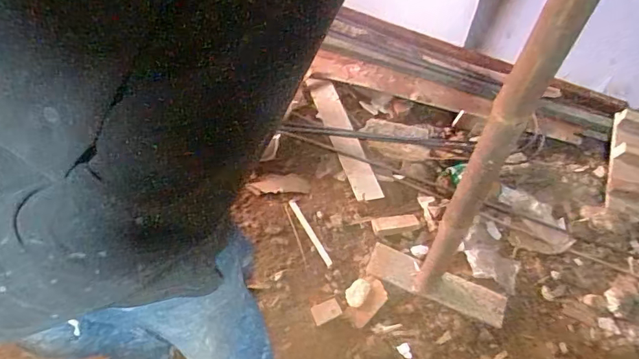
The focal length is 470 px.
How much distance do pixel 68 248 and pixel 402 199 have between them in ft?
4.210

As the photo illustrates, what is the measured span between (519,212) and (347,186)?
0.623 metres

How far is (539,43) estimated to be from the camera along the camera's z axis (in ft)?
2.055

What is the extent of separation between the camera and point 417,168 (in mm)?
1580

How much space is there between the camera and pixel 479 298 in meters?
1.304

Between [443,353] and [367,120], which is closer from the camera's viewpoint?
[443,353]

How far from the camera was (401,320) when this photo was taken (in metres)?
1.263

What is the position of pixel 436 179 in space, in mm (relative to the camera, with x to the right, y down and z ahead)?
(387, 1, 1557)

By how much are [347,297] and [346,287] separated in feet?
0.096

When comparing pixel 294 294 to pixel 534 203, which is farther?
pixel 534 203

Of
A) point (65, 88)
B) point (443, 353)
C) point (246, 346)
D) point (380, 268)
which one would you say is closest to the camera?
point (65, 88)

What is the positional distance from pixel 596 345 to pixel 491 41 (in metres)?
0.988

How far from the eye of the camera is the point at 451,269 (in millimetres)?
1376

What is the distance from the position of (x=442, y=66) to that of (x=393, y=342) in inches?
37.02

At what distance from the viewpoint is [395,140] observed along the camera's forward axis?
63.42 inches

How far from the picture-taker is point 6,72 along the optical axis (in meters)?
0.257

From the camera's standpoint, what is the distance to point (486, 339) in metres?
1.247

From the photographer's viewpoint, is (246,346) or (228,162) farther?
(246,346)

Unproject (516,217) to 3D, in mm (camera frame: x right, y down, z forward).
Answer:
(665, 128, 1593)

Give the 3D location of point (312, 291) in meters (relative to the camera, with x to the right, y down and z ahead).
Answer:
(-0.019, 0.307, 1.295)

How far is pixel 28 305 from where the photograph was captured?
0.279 meters

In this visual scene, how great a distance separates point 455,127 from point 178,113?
1575 millimetres

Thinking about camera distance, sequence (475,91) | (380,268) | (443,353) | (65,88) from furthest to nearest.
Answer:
(475,91), (380,268), (443,353), (65,88)
